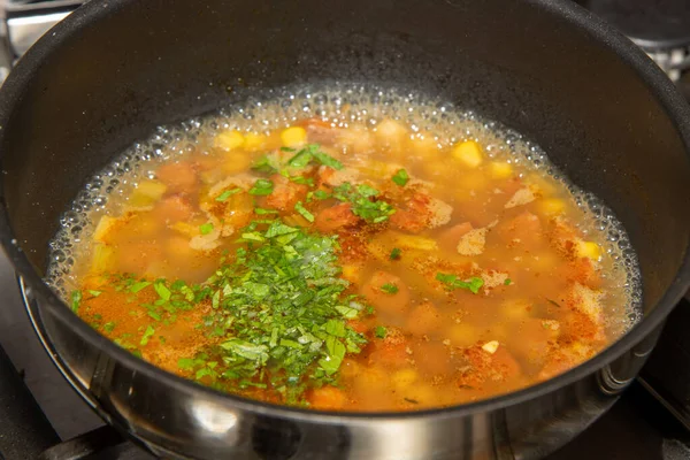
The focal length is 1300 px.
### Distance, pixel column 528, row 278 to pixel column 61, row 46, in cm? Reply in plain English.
distance from pixel column 528, row 278 to pixel column 61, row 46 is roughly 16.5 centimeters

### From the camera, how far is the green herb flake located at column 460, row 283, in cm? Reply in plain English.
The green herb flake located at column 460, row 283 has a depth from the camera of 41.8 centimeters.

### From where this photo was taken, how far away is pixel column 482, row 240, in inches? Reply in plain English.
The range from the camera to pixel column 482, row 240 is 17.1 inches.

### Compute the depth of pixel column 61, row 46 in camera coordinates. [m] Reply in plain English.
Along the camera's viewing axis, pixel column 61, row 46 is 0.394 meters out.

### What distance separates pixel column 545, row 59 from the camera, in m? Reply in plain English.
Seen from the camera, pixel column 545, row 59 lies at a depth of 0.442 meters.

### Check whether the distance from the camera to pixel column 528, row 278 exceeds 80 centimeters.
no

